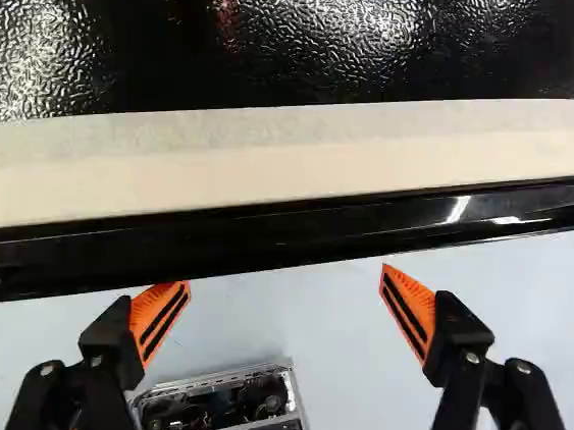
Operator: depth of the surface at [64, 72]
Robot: 120mm
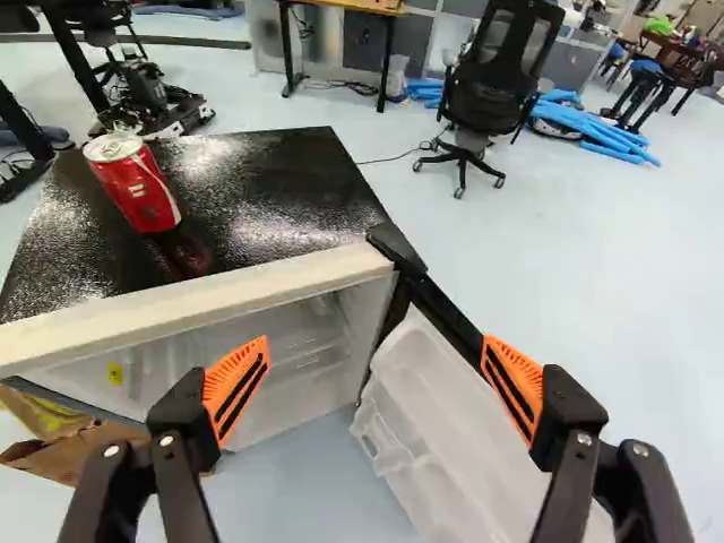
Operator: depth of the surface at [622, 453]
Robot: 101mm
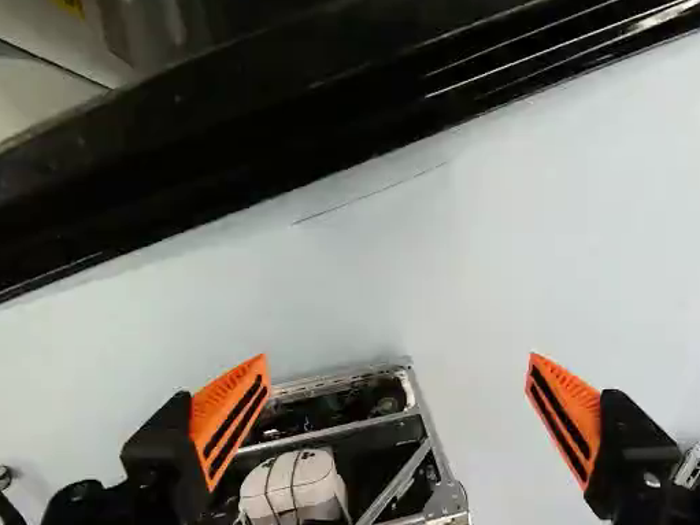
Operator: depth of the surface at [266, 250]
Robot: 900mm
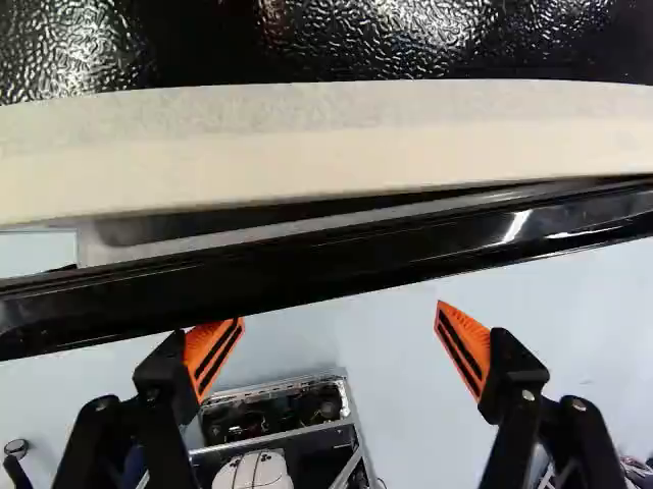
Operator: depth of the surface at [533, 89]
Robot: 123mm
